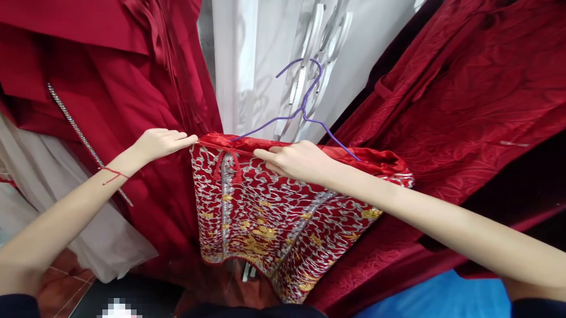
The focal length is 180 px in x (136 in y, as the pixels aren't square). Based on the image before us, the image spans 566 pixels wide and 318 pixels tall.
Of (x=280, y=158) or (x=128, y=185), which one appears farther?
(x=128, y=185)

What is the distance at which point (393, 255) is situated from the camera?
453 mm

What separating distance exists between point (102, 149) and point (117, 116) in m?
0.118

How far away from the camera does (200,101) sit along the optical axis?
1.444 feet

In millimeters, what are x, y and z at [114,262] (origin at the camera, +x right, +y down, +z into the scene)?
(-637, 533, 598)

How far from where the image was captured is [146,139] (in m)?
0.267

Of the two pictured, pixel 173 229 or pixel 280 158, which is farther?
pixel 173 229

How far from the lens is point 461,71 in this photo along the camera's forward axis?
0.298 meters

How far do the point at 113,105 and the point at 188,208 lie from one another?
0.584 metres

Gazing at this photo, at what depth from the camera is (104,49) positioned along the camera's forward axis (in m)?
0.203

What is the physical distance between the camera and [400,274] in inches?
20.27

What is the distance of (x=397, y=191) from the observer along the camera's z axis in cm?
27.3

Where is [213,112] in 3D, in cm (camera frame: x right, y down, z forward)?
(-22.0, -20.1, 52.9)

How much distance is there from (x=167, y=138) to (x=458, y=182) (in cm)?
45.1

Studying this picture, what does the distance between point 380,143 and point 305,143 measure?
0.672 feet

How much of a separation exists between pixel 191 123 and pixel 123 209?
0.489 metres

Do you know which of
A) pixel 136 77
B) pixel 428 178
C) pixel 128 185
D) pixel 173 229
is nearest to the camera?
pixel 136 77

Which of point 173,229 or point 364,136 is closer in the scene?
point 364,136

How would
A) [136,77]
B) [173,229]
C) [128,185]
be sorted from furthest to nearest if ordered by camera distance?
[173,229]
[128,185]
[136,77]

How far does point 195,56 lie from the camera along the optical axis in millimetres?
371

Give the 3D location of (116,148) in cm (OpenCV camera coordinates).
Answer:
(-39.7, -3.0, 34.8)

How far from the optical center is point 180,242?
780mm

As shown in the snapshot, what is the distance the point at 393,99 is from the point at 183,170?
56.2 cm
